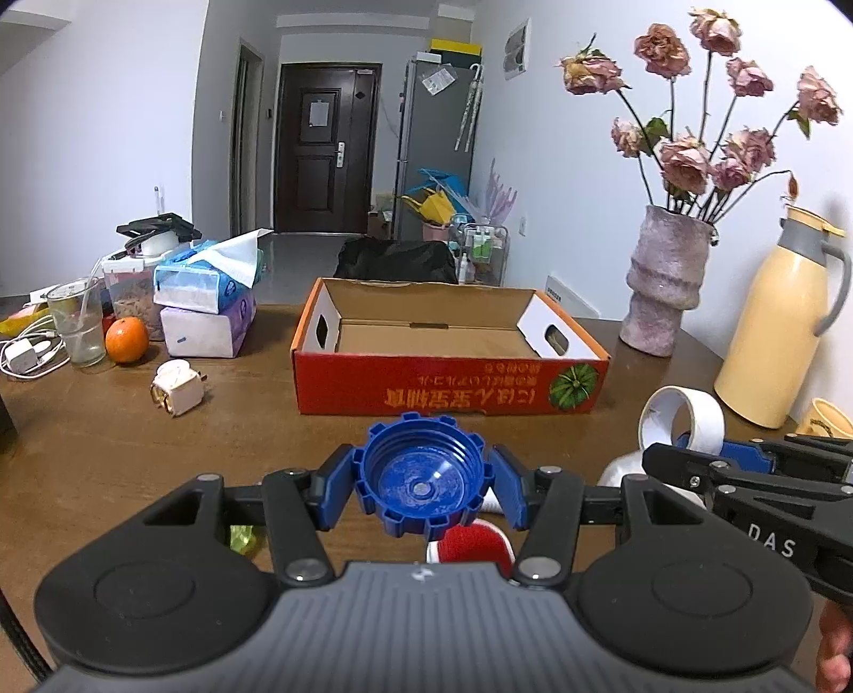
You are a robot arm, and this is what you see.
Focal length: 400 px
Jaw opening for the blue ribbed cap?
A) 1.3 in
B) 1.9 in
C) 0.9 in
B) 1.9 in
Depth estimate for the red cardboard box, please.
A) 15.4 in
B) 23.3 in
A) 15.4 in
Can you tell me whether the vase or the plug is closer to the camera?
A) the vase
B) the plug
B) the plug
